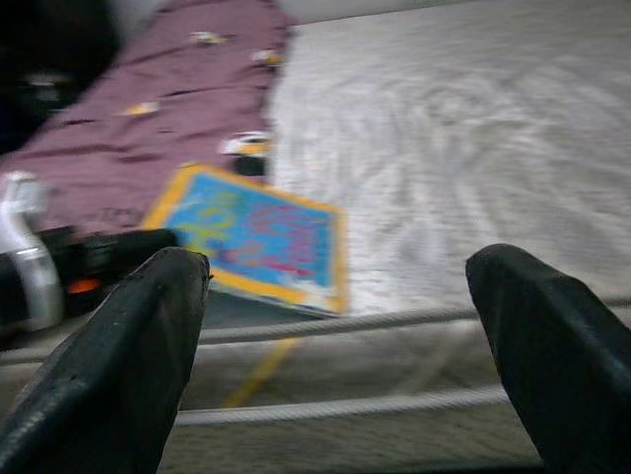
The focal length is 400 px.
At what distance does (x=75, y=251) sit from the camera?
288mm

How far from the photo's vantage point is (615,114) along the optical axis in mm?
556

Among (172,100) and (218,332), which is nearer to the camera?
(218,332)

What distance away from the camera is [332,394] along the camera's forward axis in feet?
1.111

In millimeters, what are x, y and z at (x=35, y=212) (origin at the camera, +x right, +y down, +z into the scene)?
(-191, -14, 271)

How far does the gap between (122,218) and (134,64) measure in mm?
773

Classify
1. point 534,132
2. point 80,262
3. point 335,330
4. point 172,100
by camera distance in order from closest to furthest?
point 80,262 → point 335,330 → point 534,132 → point 172,100

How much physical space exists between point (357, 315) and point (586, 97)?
54.2 cm

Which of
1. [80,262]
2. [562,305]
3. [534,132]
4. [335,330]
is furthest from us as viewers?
[534,132]

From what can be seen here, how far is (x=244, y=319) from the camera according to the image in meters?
0.342

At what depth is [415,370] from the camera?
326 mm

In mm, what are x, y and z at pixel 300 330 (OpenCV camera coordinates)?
(-14, 80, 331)

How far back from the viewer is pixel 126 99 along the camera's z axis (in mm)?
846

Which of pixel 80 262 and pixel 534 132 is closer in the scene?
pixel 80 262

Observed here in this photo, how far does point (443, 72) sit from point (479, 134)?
0.288 m

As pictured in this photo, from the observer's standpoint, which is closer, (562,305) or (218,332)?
(562,305)

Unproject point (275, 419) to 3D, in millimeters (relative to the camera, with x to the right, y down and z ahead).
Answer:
(-37, 163, 353)

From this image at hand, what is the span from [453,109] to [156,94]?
23.42 inches

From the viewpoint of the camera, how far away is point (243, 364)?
0.337 m

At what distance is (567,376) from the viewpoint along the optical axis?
65 mm

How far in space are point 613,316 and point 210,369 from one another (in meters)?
0.325

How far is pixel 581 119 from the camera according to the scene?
0.556 m

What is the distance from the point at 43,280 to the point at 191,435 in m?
0.206
